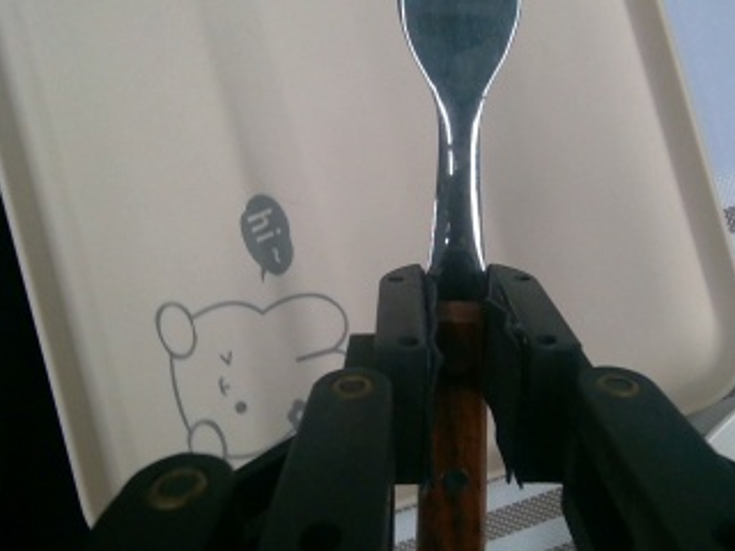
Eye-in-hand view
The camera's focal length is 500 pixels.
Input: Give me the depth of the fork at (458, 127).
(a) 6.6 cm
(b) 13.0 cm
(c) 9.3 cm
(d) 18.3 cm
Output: (c)
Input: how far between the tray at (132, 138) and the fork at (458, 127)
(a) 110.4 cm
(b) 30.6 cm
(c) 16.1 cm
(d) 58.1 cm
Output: (c)
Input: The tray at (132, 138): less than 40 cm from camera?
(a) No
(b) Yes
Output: (b)
